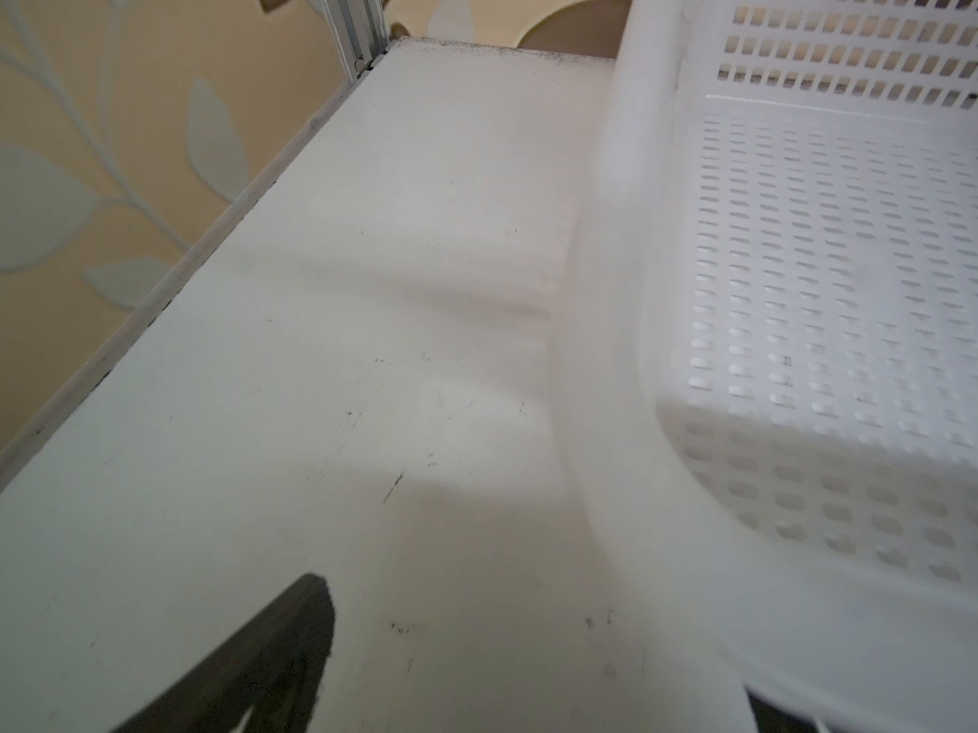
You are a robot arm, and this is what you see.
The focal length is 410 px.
In the wrist camera view, aligning the jaws with the basket near [837, 364] takes a move of 13.0 centimetres right and 1.0 centimetres up.
To be level with the basket near [837, 364], the gripper must still advance 9.3 centimetres.
